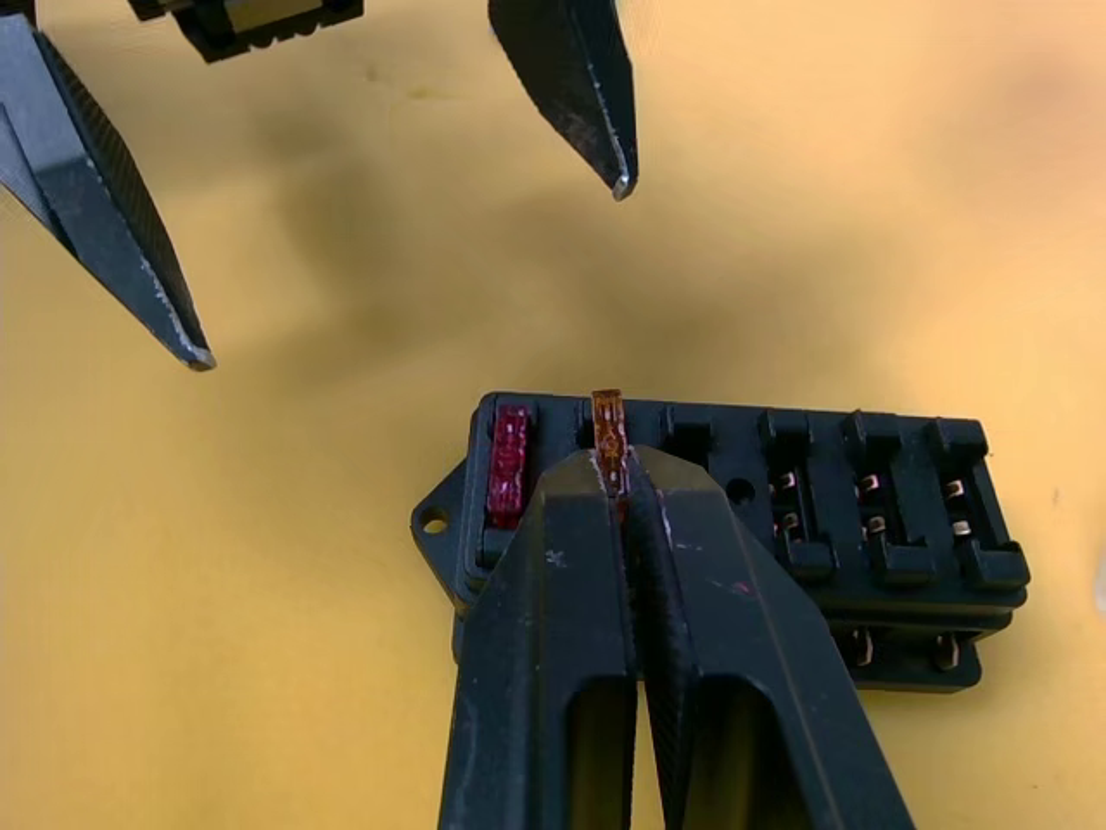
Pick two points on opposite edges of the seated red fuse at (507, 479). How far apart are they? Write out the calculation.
Physical size ~ 2.2 cm
Opposite edges: (504, 528), (512, 406)
Size in the image = sqrt((512 - 504)**2 + (528 - 406)**2) = 122 px
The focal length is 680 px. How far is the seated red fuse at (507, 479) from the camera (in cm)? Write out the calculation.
Depth = focal length * physical size / size in the image = 680 * 2.2 / 122 = 12.3 cm
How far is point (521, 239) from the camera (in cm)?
17.8
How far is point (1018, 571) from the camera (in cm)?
11.1
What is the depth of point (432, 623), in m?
0.125
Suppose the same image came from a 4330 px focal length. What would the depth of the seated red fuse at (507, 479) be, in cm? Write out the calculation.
Depth = focal length * physical size / size in the image = 4330 * 2.2 / 122 = 78.1 cm
